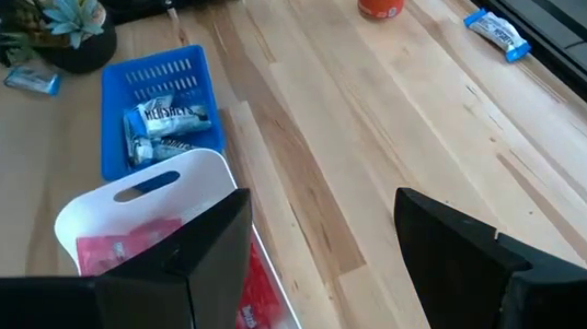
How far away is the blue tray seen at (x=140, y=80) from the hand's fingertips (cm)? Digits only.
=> 37.0
